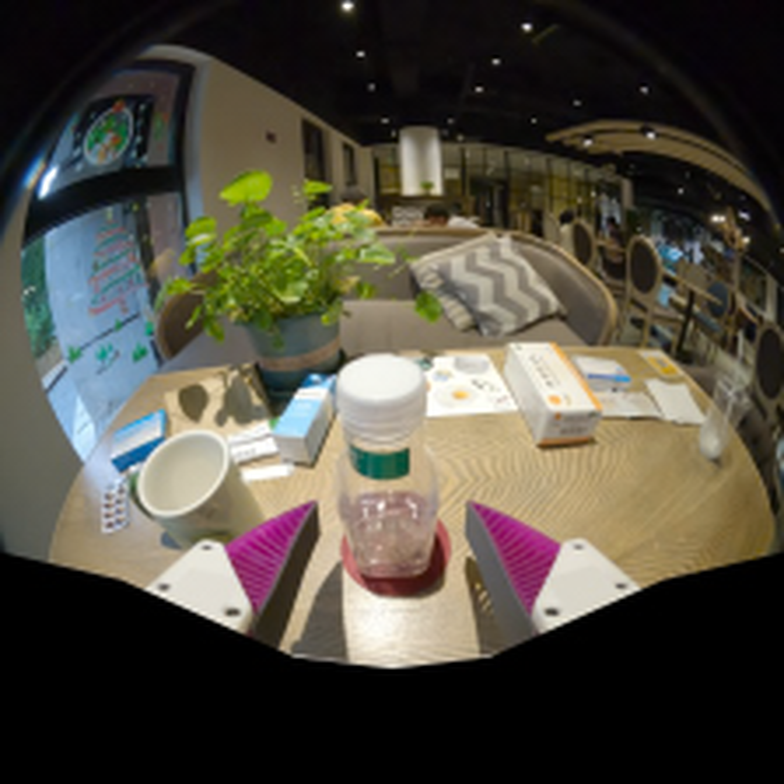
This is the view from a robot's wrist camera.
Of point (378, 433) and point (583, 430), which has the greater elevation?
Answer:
point (378, 433)
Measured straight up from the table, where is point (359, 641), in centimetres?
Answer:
0.0
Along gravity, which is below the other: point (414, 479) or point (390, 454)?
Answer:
point (414, 479)
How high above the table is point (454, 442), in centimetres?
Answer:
0.0
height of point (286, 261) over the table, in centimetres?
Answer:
18.5
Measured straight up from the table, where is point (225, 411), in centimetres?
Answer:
1.9
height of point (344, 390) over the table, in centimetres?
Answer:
16.4
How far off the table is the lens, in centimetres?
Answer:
23.5
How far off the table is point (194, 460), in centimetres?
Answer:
7.9
